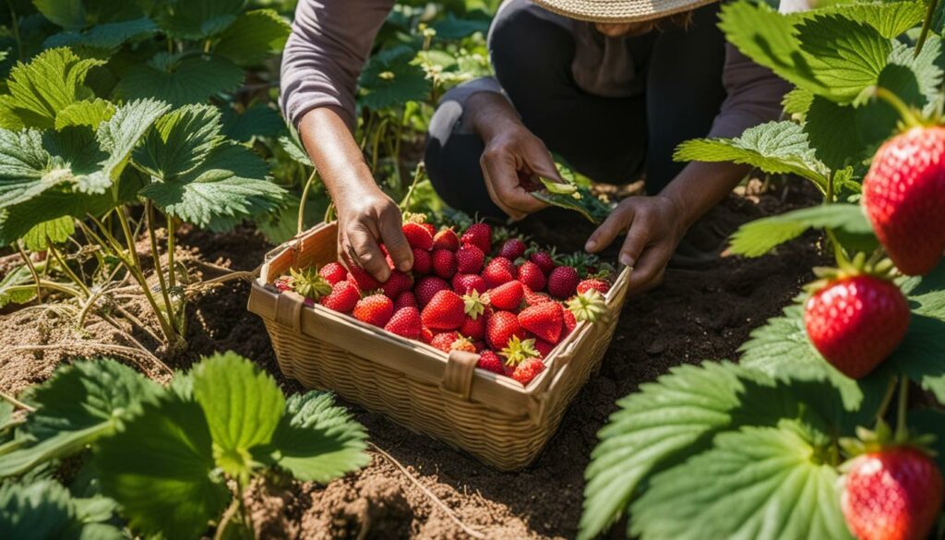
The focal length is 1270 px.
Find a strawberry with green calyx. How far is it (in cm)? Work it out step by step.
Position in the image: (856, 316)
Edge pixels: (855, 378), (858, 256)
Apparent size = sqrt((858 - 855)^2 + (378 - 256)^2) = 122 px
Real size ≈ 5.1 cm
Depth = focal length * real size / apparent size = 1270 * 5.1 / 122 = 53.1 cm
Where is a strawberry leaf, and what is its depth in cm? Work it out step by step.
Position in the image: (796, 225)
Edge pixels: (733, 240), (863, 214)
Apparent size = sqrt((863 - 733)^2 + (240 - 214)^2) = 133 px
Real size ≈ 5.6 cm
Depth = focal length * real size / apparent size = 1270 * 5.6 / 133 = 53.5 cm
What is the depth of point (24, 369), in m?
0.736
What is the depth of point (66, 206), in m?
0.691
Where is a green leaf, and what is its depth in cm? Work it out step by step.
Position in the image: (761, 150)
Edge pixels: (680, 145), (826, 167)
Apparent size = sqrt((826 - 680)^2 + (167 - 145)^2) = 148 px
Real size ≈ 7.9 cm
Depth = focal length * real size / apparent size = 1270 * 7.9 / 148 = 67.8 cm
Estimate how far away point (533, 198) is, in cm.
79.4
